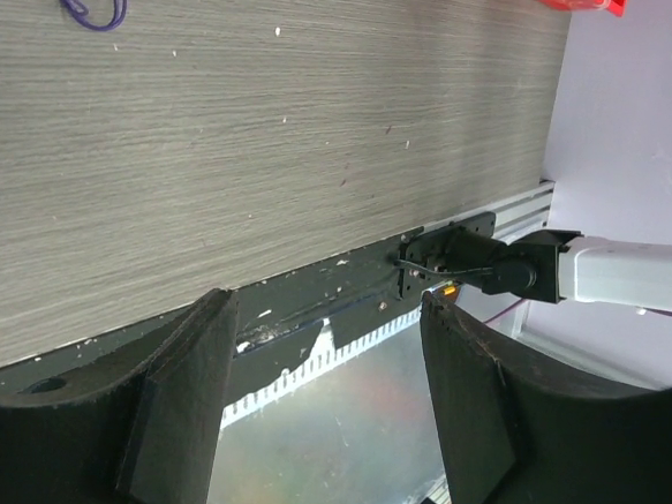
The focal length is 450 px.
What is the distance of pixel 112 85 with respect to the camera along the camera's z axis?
256mm

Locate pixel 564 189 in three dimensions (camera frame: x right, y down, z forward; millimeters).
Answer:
(382, -104, 750)

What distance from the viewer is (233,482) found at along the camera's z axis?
0.422m

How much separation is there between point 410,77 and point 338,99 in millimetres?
98

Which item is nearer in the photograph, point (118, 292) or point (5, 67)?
point (5, 67)

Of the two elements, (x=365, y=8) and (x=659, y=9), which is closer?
(x=365, y=8)

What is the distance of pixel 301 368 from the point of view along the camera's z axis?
0.441 meters

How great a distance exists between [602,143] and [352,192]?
490 mm

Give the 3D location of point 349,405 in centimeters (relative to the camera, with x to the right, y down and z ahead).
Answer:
(1.6, 17.6, 52.0)

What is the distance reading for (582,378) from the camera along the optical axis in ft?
0.254

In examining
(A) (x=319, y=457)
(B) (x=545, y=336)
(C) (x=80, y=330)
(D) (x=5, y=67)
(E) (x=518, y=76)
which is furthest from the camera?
(B) (x=545, y=336)

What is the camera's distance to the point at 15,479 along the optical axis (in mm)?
51

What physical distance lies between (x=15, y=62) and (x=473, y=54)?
428 millimetres

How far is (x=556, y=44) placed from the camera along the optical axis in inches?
24.44

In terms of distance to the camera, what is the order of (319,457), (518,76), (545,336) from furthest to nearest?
(545,336)
(518,76)
(319,457)

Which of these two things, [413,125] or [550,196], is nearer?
[413,125]

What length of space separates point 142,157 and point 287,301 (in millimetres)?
179

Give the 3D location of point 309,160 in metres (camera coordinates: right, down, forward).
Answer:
(-0.022, -0.075, 0.374)

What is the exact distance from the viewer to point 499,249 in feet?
1.654

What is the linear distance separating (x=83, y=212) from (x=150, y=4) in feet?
0.418

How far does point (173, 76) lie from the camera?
278 mm

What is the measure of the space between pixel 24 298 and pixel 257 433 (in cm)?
24.4

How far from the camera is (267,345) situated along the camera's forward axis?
1.309 feet
